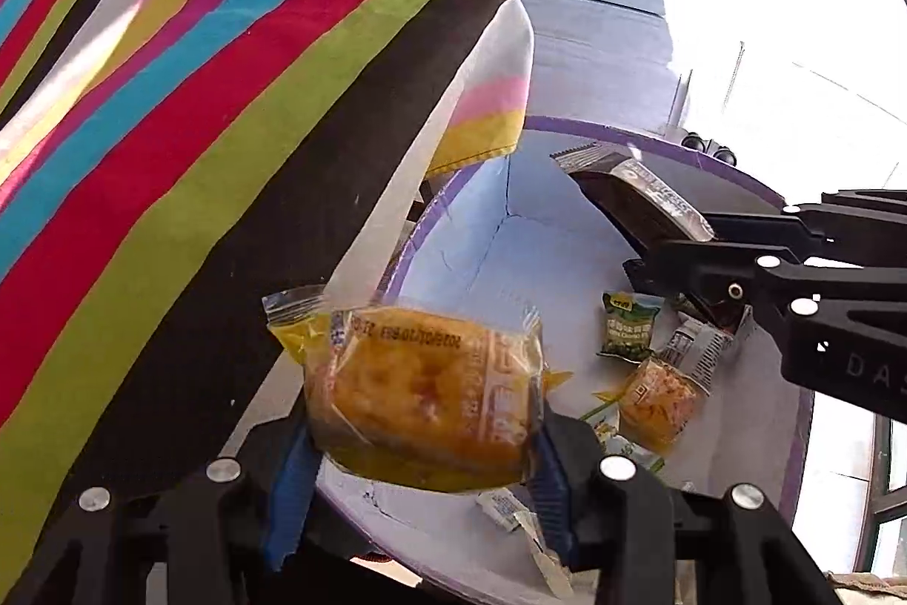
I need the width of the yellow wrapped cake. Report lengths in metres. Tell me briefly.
Best guess: 0.051 m.

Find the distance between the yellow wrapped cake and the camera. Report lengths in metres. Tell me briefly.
Maybe 0.093 m.

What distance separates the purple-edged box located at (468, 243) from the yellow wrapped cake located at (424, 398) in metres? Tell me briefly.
Estimated: 0.268 m.

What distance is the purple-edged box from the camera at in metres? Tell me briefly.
It's 0.354 m away.

